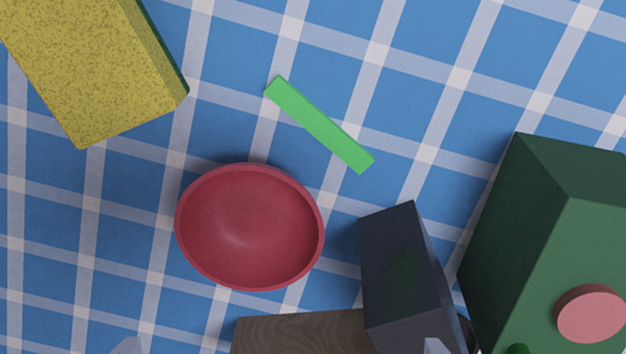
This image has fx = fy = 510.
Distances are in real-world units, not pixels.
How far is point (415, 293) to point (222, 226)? About 13 cm.
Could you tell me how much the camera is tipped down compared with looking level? About 63°.
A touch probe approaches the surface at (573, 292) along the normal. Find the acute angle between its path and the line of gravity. About 89°.
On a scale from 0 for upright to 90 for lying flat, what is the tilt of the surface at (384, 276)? About 0°.
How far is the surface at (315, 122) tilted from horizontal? About 0°.
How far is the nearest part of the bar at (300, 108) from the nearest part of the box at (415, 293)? About 3 cm.
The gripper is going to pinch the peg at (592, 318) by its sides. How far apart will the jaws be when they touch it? About 3 cm.
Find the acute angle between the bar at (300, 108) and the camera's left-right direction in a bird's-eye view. About 42°.
